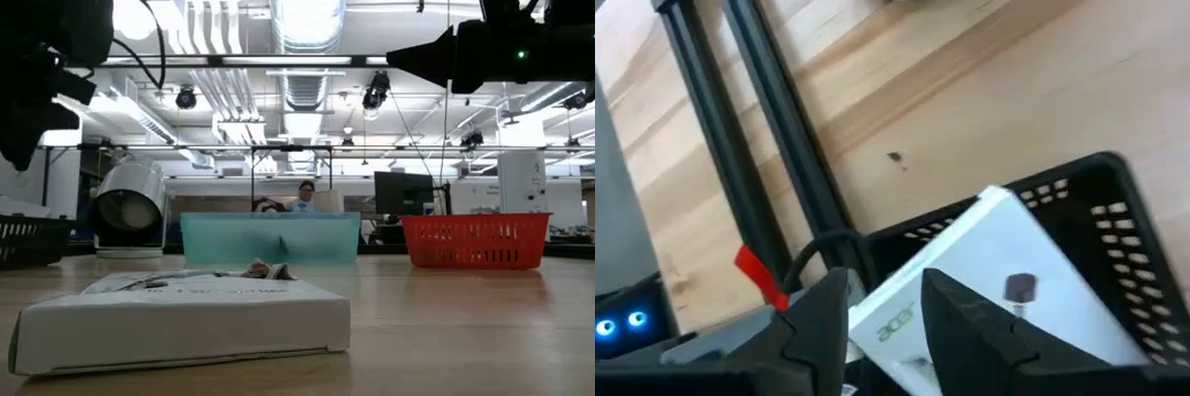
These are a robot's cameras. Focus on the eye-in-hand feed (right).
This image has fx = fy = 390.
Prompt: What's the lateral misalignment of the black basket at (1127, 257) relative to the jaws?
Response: Right 126 millimetres

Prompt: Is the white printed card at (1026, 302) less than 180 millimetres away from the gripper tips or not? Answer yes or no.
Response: Yes

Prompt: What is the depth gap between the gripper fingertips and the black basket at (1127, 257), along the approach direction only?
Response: Approx. 73 millimetres

